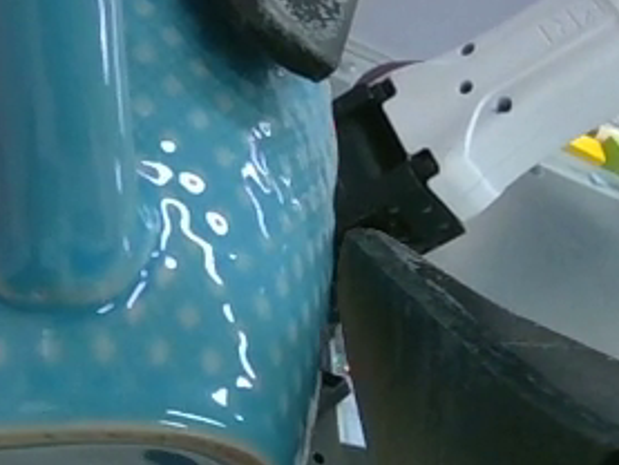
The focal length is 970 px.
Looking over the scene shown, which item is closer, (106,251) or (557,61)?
(106,251)

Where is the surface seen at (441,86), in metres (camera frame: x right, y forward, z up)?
(0.059, 0.471, 0.069)

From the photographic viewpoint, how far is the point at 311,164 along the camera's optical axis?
13.0cm

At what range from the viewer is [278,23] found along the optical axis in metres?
0.120

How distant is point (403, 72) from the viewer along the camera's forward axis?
48.3 cm

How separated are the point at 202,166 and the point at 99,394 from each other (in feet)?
0.095

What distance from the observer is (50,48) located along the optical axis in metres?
0.094

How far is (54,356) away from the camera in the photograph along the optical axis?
0.326 feet

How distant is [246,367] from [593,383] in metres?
0.035

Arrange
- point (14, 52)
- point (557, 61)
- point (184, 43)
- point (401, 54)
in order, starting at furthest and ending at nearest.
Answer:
1. point (401, 54)
2. point (557, 61)
3. point (184, 43)
4. point (14, 52)

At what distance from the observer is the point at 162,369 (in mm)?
103

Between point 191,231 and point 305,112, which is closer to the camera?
point 191,231

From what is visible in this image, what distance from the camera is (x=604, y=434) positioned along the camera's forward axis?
3.23 inches

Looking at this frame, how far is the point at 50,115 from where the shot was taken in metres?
0.095

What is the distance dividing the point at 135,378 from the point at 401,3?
0.735 meters

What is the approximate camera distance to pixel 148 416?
101 millimetres

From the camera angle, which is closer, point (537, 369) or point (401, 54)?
point (537, 369)

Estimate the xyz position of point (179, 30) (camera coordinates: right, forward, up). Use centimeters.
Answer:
(-1.6, 11.9, 2.5)

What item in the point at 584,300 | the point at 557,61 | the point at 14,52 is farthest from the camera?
the point at 584,300

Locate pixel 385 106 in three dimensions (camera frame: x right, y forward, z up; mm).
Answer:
(34, 478, 61)

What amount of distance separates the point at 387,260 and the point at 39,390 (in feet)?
0.172

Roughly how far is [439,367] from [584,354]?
1.4 cm

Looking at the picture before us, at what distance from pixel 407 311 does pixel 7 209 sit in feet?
0.161
